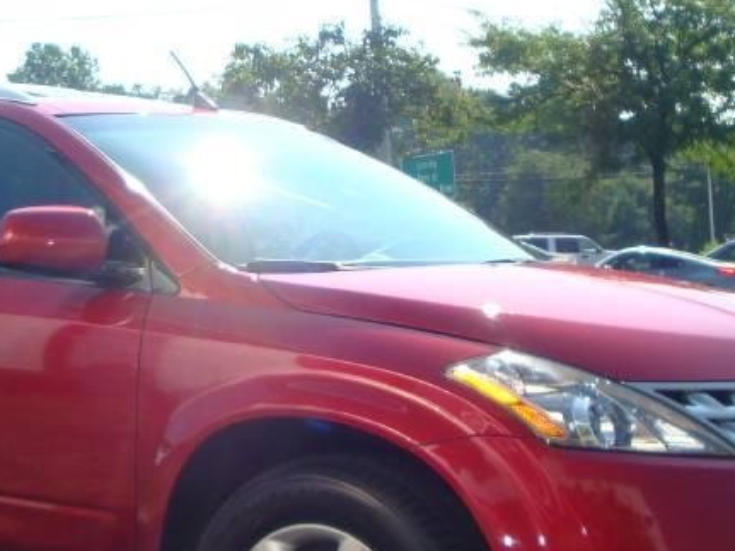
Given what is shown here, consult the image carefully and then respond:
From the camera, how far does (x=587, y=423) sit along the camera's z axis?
3.66m

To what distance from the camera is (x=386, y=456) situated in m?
3.88

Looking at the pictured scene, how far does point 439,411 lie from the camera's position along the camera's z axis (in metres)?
3.72

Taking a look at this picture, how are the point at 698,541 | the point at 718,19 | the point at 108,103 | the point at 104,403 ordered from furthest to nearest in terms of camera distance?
the point at 718,19 > the point at 108,103 > the point at 104,403 > the point at 698,541

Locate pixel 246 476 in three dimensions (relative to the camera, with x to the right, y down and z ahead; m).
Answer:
(-0.30, 0.51, 4.18)

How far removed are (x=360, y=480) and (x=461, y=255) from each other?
49.3 inches

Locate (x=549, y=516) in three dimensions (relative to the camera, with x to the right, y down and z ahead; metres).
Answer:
(0.38, 0.51, 3.59)

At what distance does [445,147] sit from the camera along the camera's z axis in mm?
40054

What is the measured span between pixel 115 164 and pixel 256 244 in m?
0.49

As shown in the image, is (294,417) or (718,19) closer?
(294,417)

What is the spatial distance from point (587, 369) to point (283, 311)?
768 mm

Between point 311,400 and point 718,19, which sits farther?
point 718,19

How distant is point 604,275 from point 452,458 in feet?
3.96

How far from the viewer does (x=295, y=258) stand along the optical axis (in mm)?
4495

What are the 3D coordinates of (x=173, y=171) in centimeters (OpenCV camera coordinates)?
(-56, -30, 475)

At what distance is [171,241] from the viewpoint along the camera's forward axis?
4.36 metres

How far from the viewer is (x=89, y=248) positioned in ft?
13.8

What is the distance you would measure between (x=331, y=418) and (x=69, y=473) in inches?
35.4

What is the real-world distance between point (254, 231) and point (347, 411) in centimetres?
90

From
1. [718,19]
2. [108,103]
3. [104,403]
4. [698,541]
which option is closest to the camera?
[698,541]

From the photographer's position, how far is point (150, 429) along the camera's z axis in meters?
4.20

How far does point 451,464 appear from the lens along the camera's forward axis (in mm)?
3680
